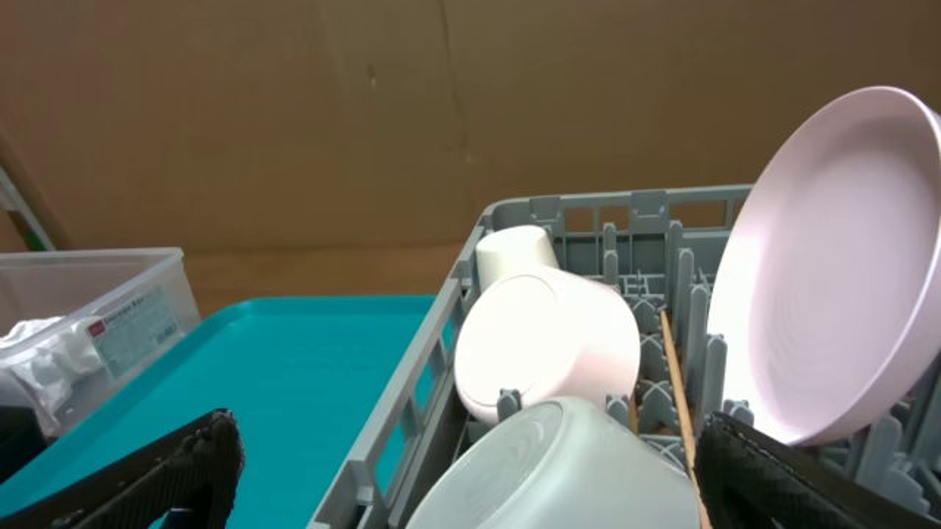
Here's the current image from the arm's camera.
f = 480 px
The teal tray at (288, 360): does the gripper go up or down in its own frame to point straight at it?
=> down
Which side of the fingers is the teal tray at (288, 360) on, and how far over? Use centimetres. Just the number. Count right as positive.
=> -17.0
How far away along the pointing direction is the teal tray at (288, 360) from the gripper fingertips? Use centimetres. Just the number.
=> 29.9
